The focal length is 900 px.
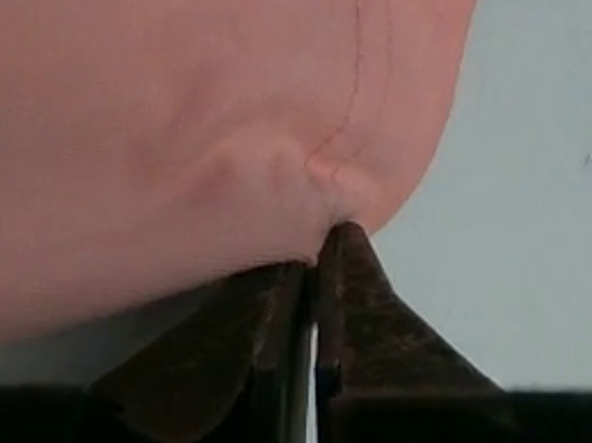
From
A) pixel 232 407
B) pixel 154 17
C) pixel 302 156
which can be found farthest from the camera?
pixel 302 156

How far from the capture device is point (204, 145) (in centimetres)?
12.8

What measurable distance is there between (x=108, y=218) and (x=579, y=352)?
14.9 centimetres

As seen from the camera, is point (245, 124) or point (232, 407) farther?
point (245, 124)

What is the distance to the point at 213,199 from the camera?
130 mm

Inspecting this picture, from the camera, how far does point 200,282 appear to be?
0.134m

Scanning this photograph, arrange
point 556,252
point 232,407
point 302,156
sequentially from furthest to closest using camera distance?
point 556,252 → point 302,156 → point 232,407

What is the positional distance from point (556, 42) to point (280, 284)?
11.1cm

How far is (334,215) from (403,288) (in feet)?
0.113

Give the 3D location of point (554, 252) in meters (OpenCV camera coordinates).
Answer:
(0.061, 0.007, 0.210)

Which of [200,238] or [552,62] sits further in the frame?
[552,62]

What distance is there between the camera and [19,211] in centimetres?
11.3

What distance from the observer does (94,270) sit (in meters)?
0.122

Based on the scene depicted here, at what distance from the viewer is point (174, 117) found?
0.407 ft

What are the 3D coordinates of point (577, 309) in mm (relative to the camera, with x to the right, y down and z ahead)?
(70, 22, 223)

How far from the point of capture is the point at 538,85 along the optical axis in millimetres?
191

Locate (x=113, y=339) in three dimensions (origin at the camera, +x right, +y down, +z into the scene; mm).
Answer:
(-25, 16, 129)

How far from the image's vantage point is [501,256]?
0.642ft

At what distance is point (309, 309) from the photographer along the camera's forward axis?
103 mm

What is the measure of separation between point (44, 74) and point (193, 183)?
0.027m

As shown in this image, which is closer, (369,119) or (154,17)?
(154,17)
